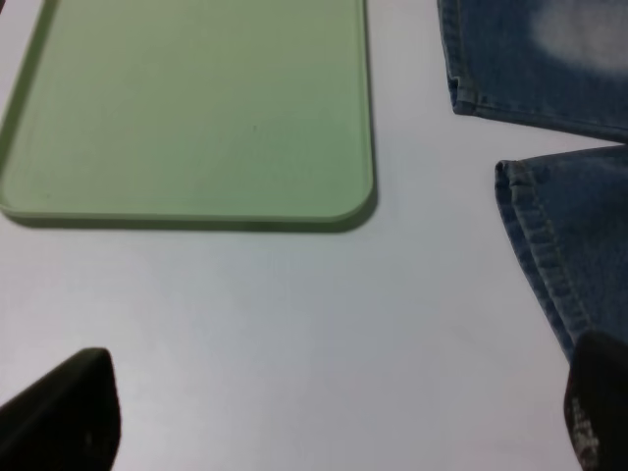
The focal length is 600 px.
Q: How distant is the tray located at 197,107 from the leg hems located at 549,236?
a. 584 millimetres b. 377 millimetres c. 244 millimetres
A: c
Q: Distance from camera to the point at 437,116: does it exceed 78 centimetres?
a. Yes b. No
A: b
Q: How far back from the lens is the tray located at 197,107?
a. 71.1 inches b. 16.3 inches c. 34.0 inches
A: b
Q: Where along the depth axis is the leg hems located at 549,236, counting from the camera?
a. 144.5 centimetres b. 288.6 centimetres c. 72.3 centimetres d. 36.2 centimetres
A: d
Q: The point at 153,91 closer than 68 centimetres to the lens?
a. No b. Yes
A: b
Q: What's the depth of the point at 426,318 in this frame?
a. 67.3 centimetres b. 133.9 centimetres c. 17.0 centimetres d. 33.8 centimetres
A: d
